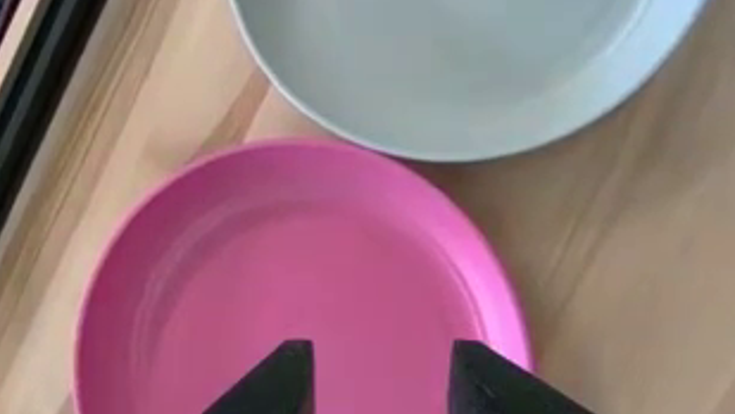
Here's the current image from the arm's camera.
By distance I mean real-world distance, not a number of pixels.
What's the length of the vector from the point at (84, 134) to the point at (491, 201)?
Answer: about 196 mm
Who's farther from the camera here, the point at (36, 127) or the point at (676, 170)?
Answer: the point at (36, 127)
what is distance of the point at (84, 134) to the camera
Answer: about 367 mm
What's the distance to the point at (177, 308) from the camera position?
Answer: about 342 mm
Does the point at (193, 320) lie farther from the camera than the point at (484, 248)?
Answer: yes
